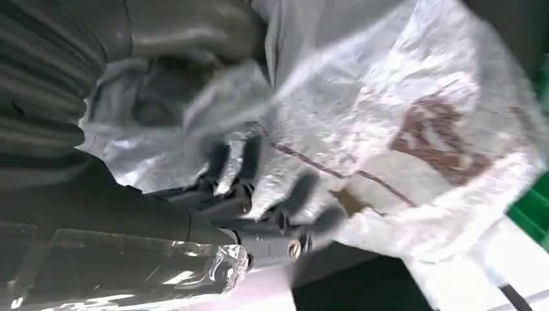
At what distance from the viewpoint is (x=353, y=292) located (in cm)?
32.1

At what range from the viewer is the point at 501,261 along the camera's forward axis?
17.87 inches

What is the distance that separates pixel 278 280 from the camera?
31.8cm

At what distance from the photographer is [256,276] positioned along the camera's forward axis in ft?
0.99

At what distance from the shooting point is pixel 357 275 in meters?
0.33

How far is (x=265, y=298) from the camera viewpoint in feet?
1.11

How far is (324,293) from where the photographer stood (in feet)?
1.09

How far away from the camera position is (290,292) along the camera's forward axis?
0.34m

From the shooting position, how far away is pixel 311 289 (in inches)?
13.43
